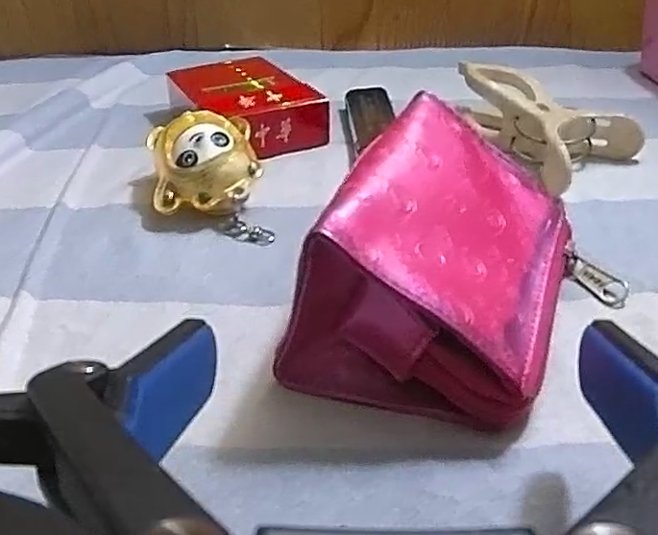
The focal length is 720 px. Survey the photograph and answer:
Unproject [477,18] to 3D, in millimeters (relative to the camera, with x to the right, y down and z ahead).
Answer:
(105, -177, 490)

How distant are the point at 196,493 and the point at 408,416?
6.3 cm

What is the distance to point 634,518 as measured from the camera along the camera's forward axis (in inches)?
2.67

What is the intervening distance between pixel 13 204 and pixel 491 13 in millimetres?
348

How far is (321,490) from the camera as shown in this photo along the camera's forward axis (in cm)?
18.2

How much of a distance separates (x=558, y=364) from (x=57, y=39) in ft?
1.502

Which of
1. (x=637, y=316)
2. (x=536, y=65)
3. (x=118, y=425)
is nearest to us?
(x=118, y=425)

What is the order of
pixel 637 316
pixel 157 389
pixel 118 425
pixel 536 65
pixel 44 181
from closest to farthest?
1. pixel 118 425
2. pixel 157 389
3. pixel 637 316
4. pixel 44 181
5. pixel 536 65

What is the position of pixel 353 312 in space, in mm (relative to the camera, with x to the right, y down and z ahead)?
(6, 12, 194)

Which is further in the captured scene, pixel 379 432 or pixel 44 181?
pixel 44 181

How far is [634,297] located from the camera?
237mm

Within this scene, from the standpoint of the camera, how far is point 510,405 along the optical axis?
18.6 centimetres

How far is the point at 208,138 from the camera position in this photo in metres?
0.297

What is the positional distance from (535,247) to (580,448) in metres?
0.065

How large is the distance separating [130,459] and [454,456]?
12.4cm

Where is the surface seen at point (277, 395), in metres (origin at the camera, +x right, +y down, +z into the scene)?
(-0.016, 0.038, 0.213)

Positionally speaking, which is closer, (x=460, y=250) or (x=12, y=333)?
(x=460, y=250)

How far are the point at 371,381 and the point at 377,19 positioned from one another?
360 mm

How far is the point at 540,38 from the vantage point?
0.492 meters

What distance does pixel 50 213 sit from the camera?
1.019 ft

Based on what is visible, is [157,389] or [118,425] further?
[157,389]

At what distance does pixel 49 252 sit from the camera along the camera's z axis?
0.934 feet

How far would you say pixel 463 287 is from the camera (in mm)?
192
